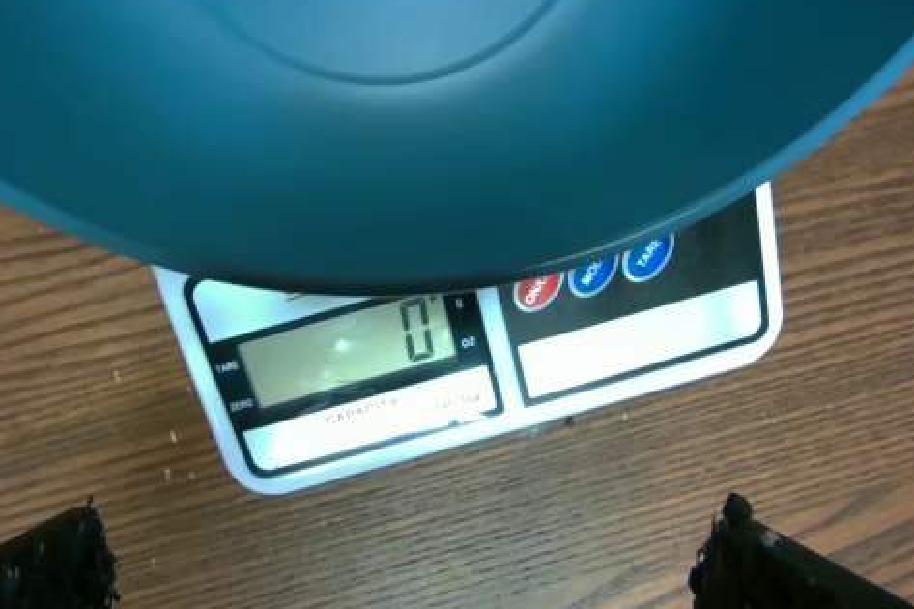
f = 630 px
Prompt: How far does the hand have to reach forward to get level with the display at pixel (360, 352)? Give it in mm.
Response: 68

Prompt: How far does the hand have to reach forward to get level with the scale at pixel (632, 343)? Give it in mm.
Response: 74

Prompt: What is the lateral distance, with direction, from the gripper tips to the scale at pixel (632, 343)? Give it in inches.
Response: 2.2 right

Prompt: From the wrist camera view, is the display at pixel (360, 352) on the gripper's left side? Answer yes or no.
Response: yes

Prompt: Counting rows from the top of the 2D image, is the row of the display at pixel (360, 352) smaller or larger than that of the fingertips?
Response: smaller

